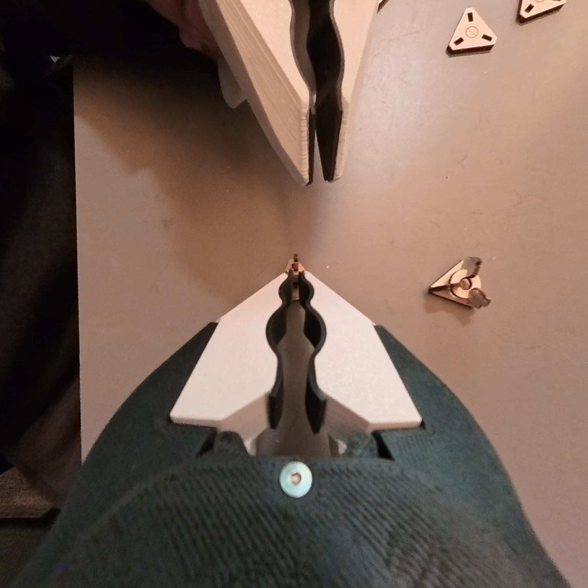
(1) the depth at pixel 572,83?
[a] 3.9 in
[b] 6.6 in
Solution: [b] 6.6 in
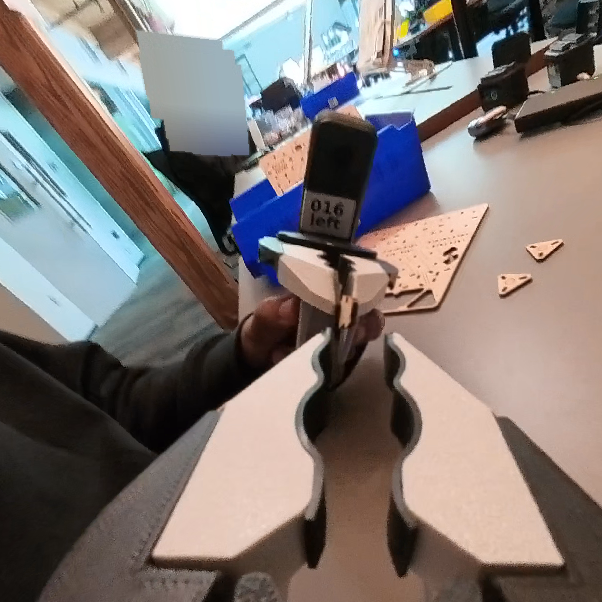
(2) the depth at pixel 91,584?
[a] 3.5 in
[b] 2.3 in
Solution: [b] 2.3 in
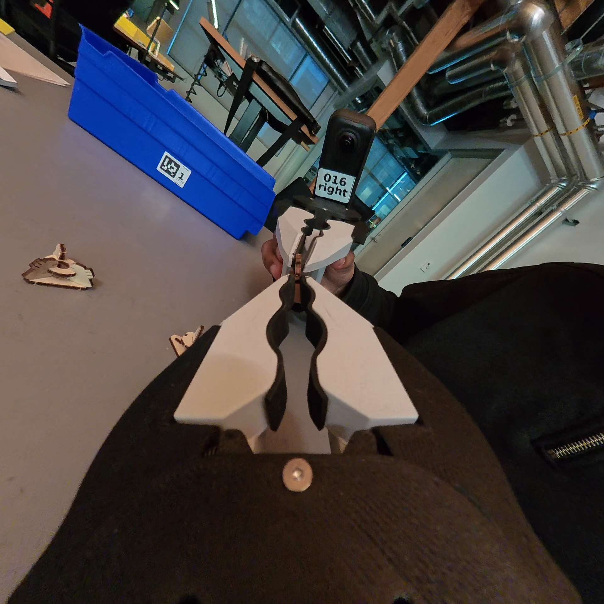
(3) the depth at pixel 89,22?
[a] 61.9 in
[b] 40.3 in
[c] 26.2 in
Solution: [a] 61.9 in
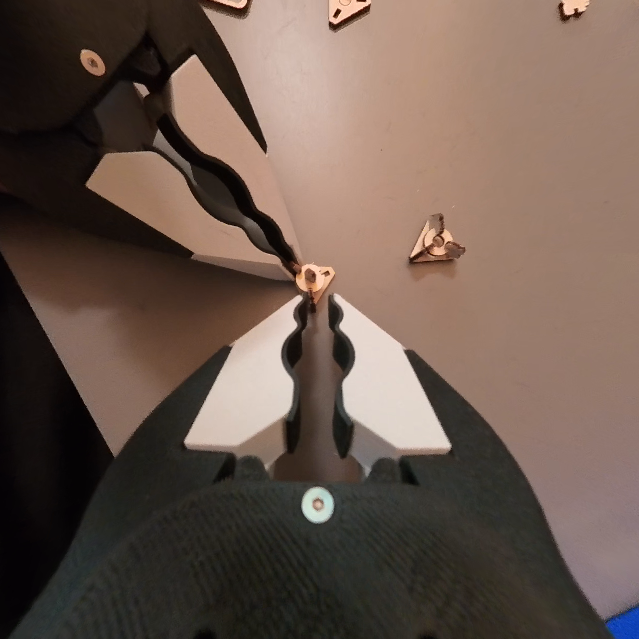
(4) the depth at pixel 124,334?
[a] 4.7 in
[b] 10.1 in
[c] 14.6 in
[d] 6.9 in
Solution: [d] 6.9 in
